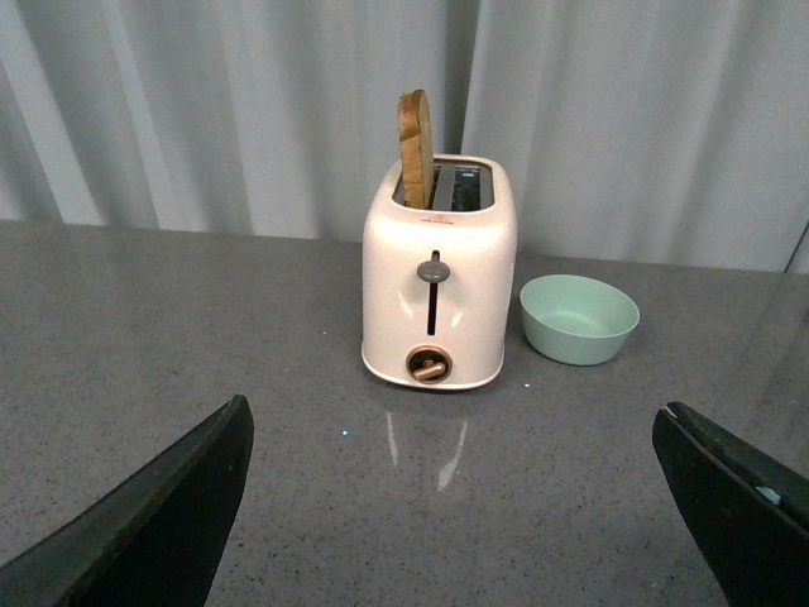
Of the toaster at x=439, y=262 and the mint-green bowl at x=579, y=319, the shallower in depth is the toaster.
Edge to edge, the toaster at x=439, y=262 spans 0.120 m.
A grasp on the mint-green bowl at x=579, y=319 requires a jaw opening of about 0.113 m.
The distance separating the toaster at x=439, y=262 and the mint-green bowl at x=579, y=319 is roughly 0.272 m.
